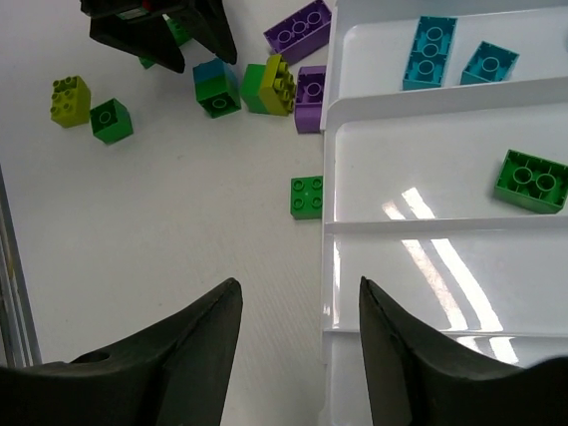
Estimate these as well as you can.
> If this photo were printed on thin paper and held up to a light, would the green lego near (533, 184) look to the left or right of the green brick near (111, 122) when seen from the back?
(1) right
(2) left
(2)
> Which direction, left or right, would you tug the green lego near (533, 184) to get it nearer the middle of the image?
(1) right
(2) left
(2)
